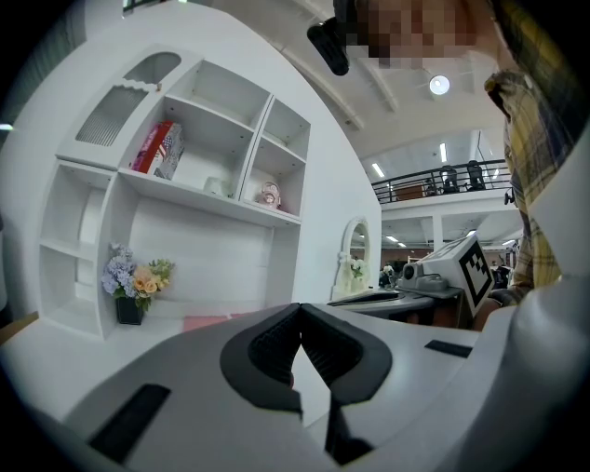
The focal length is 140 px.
Are the camera and point [300, 312] less than 50 mm apart?
A. Yes
B. No
B.
From this vantage point, how far off is point [344, 273]?
A. 1183 mm
B. 586 mm
C. 832 mm
D. 1680 mm
A.
Identify whichever of point [369, 171] and point [245, 287] lies farther from the camera.
A. point [245, 287]
B. point [369, 171]
B.
Tell me the distance from the camera to point [274, 290].
A. 1270 mm
B. 684 mm
B.
How far is point [213, 128] from me, looking through this camera?
A. 448 mm
B. 234 mm
A.
Report the depth value at point [208, 121].
A. 733 mm
B. 408 mm
B.
